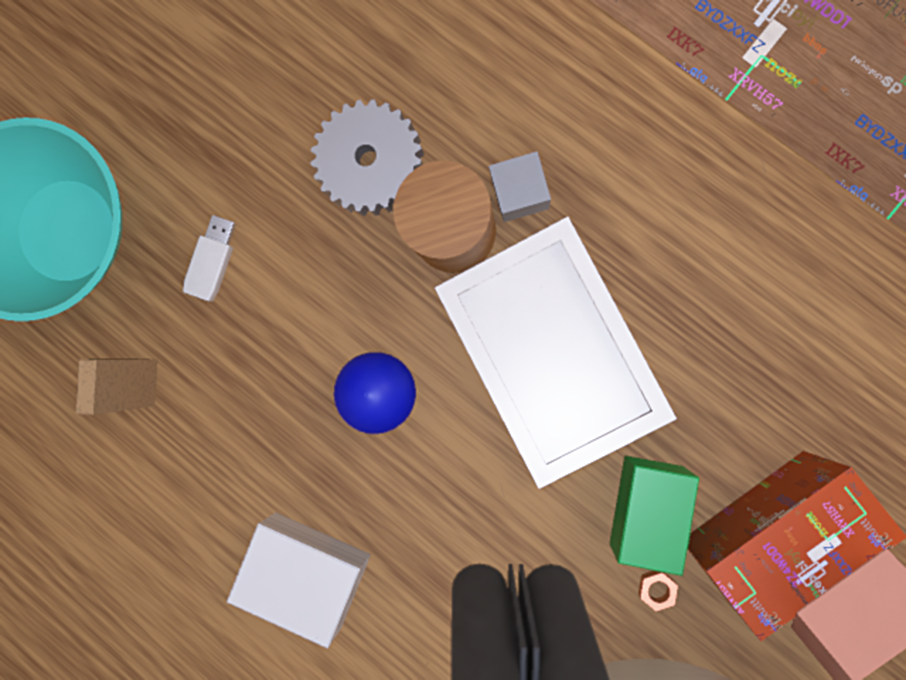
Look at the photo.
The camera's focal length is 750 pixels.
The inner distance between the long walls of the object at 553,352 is 5.7 cm.
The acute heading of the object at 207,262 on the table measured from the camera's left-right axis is 71 degrees.
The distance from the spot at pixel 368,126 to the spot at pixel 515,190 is 8.2 cm.
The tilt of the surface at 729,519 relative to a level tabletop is 90 degrees.
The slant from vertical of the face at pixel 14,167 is 31 degrees.
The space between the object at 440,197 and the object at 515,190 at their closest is 0.4 cm.
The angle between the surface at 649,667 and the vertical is 6 degrees.
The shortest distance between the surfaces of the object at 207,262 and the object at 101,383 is 3.8 cm.
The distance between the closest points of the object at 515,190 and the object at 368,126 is 3.5 cm.
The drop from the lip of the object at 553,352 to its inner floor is 0.8 cm.
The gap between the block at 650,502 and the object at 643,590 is 0.7 cm.
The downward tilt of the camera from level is 84 degrees.
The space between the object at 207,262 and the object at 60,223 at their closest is 3.4 cm.
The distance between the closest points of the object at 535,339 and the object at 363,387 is 2.9 cm.
